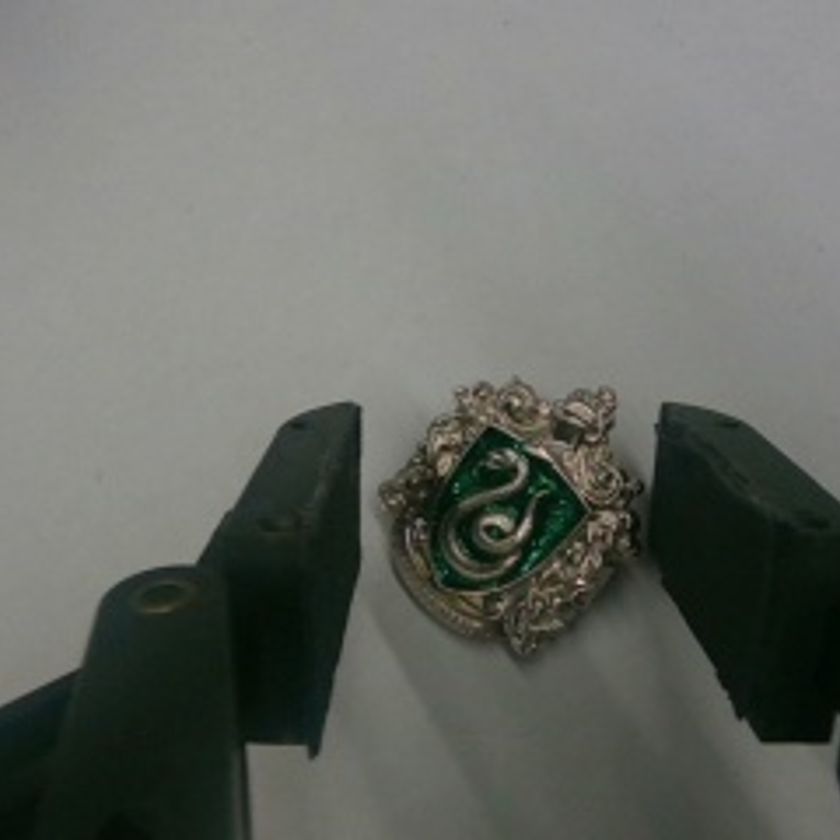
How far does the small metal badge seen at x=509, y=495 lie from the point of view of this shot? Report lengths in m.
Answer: 0.101 meters
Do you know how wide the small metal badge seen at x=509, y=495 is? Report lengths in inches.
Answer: 1.2 inches
